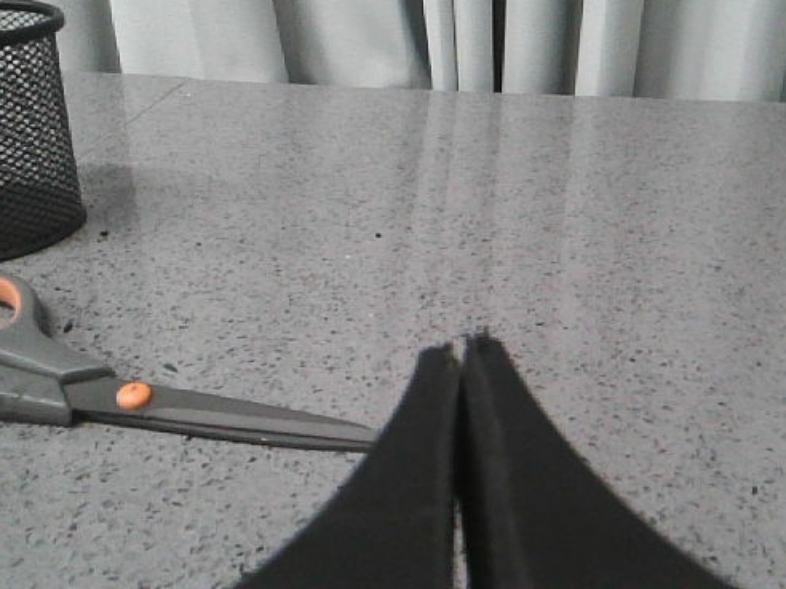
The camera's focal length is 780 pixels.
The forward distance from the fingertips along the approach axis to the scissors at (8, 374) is 5 in.
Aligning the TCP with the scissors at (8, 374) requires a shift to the left.
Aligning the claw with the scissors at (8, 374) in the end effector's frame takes 6 in left and 3 in down.
